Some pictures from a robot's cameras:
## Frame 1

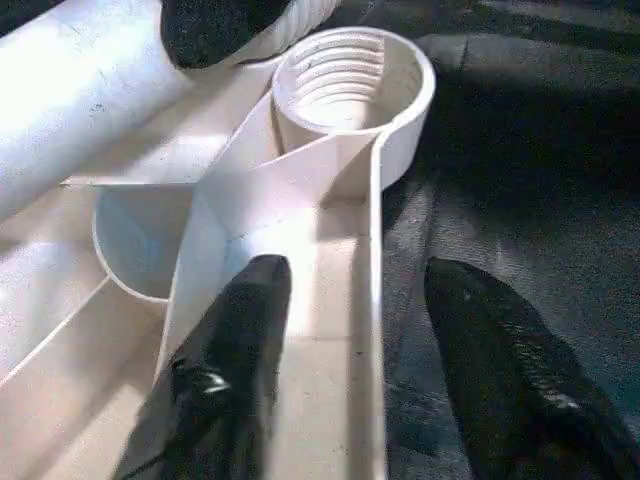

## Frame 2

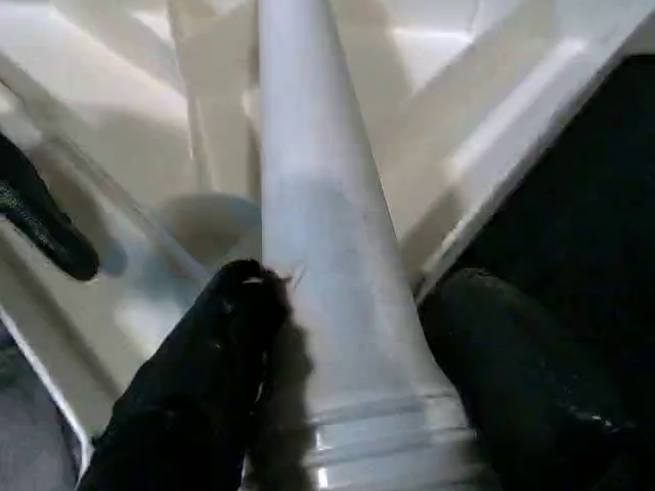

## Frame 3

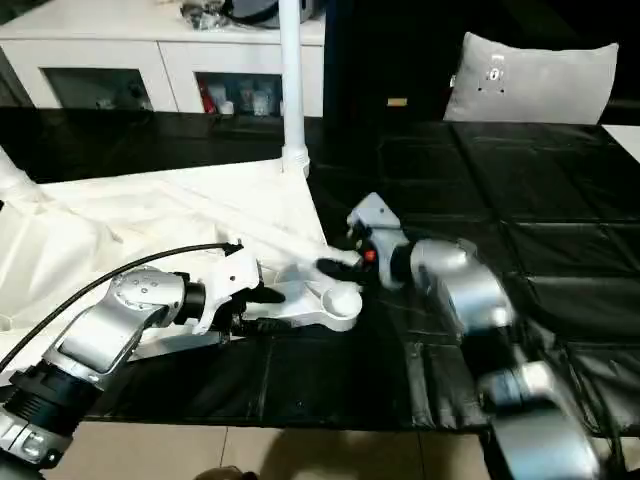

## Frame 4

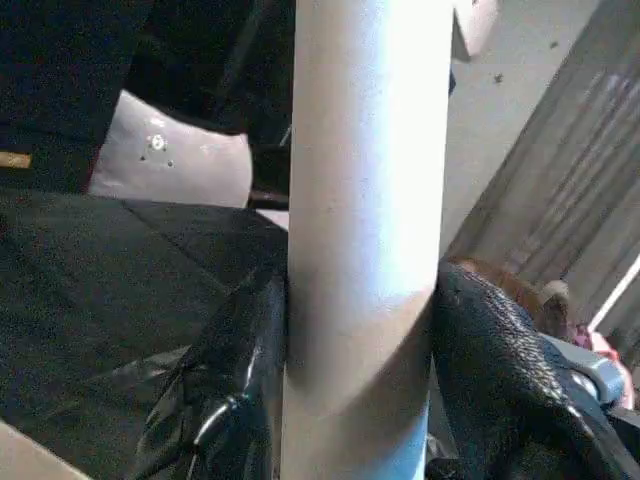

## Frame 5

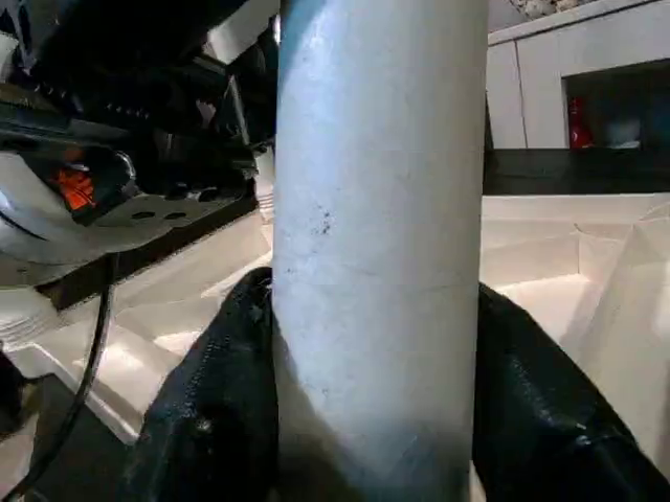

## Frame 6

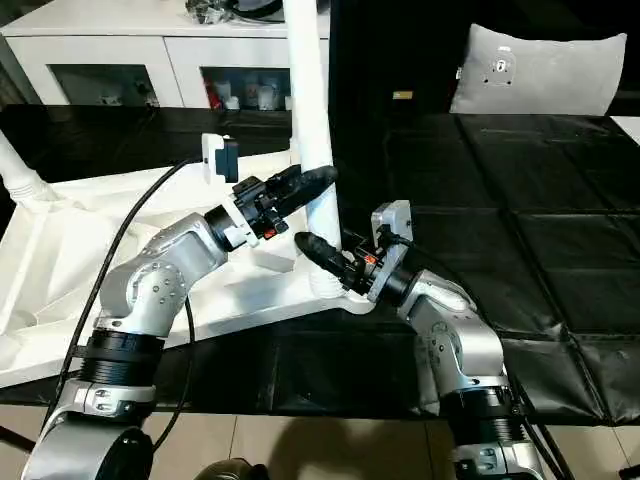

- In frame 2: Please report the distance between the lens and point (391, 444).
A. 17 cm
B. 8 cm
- B
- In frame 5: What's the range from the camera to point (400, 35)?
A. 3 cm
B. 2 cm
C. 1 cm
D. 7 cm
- D
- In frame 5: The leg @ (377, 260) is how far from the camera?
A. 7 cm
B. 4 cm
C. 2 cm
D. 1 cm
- A
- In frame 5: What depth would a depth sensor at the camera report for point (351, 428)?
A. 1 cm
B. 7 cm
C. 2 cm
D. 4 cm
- B
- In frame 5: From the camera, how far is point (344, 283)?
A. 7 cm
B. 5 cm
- A
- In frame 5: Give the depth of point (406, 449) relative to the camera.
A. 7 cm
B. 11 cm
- A
